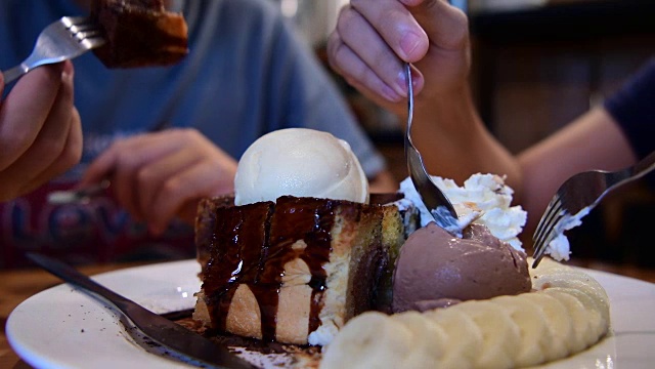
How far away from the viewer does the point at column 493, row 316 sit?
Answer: 15.9 inches
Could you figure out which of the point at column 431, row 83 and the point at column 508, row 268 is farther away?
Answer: the point at column 431, row 83
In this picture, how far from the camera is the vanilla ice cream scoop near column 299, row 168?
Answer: 19.2 inches
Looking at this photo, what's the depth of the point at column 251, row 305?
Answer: 18.6 inches
